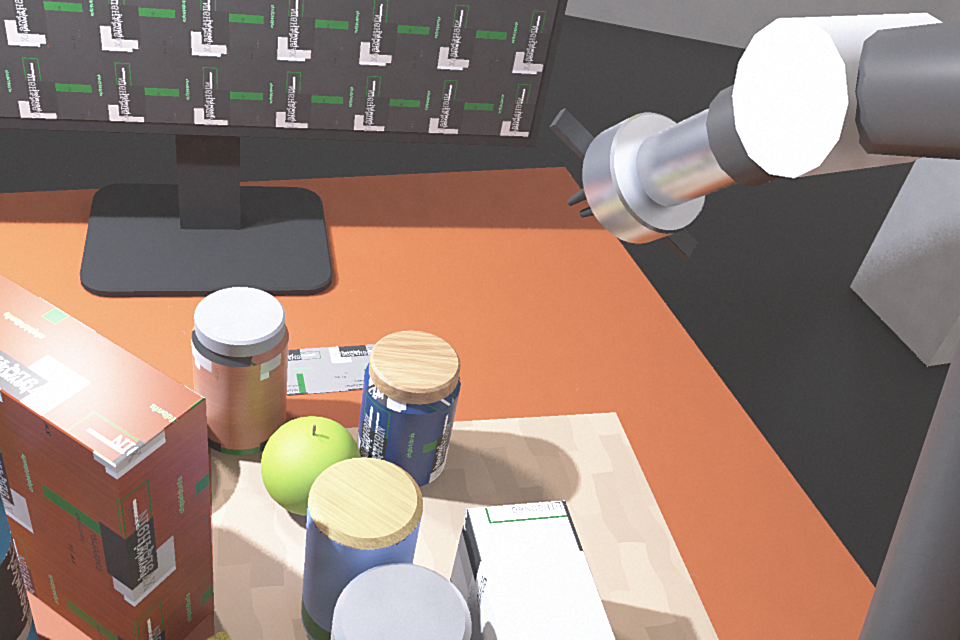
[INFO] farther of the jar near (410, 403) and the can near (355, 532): the jar
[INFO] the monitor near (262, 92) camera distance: 802 millimetres
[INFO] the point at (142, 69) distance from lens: 767 millimetres
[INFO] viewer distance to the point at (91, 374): 480 millimetres
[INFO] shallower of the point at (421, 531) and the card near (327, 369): the point at (421, 531)
